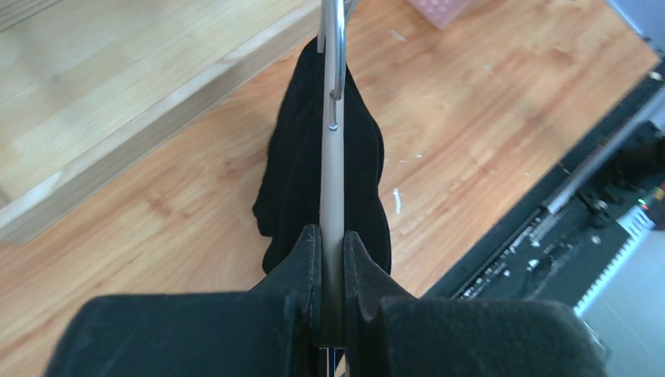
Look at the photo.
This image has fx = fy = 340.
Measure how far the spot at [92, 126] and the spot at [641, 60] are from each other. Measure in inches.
33.3 in
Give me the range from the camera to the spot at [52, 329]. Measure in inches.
13.6 in
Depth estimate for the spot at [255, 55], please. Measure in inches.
16.1 in
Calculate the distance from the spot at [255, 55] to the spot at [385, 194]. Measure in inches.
9.3 in
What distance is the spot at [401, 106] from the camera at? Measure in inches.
18.7 in
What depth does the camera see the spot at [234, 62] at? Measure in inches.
15.4 in
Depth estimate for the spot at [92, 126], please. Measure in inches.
15.4 in
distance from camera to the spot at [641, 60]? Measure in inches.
22.8 in
